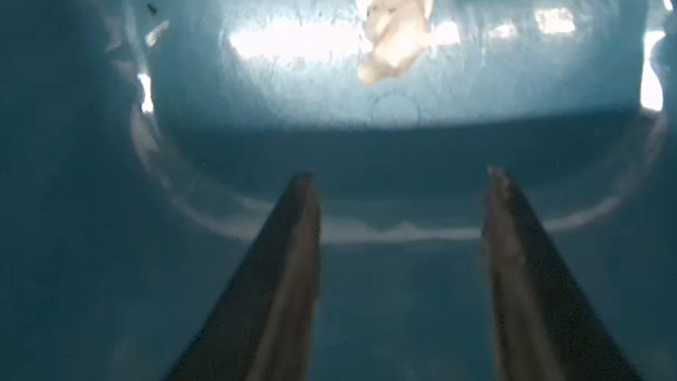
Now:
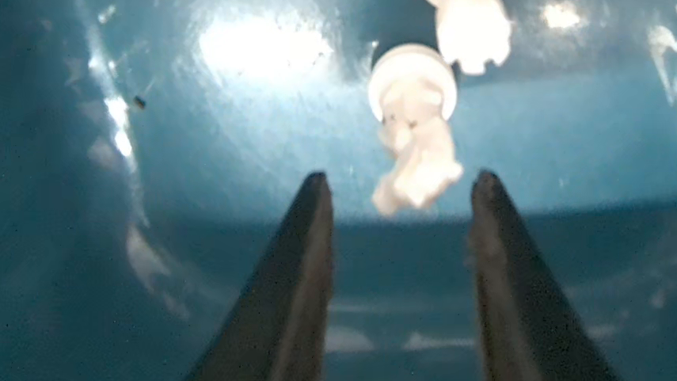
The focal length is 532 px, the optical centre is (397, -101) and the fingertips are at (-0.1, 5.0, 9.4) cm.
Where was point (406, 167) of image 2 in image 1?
[384, 39]
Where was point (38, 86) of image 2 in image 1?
out of view
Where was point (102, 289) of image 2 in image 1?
[118, 181]
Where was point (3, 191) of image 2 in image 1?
[33, 69]
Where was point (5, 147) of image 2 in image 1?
[35, 30]
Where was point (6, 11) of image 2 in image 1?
out of view
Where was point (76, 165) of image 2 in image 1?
[94, 62]
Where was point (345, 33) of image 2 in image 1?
out of view
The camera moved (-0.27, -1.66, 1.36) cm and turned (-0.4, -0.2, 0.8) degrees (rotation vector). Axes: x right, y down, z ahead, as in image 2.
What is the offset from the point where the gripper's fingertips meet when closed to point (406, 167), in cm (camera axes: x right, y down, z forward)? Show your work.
Same point in image 1: (384, 39)
Lens distortion: small
With the camera's turn undone = (384, 39) rotated by (0.4, 0.2, -0.8) degrees = (388, 35)
Shift in y = 35 - 167 = -132 px
Pixels from centre = 35 - (-101) = 136 px
Depth = (focal length * move down - pixels from centre * move ahead) / shift = (532 * (-1.66) - 136 * 1.36) / (-132) = (-883.12 - 184.96) / (-132) = -1068.08 / (-132) = 8.1 cm
Right of the camera ≈ 0.1 cm
Down from the camera ≈ 3.8 cm
From the fingertips = (right, down, depth) - fingertips = (0.1, 3.8, 8.1) - (-0.1, 5.0, 9.4) = (0.2, -1.2, -1.3) cm
Would the fingertips close on that exact spot? maybe
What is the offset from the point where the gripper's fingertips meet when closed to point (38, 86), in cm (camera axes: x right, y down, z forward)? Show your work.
Same point in image 1: out of view, so can't triangulate
Depth ≈ 10.5 cm
Right of the camera ≈ -7.1 cm
Down from the camera ≈ 3.5 cm
From the fingertips = (right, down, depth) - fingertips = (-7.1, 3.5, 10.5) - (-0.1, 5.0, 9.4) = (-7.0, -1.5, 1.1) cm
Would the fingertips close on that exact spot? no
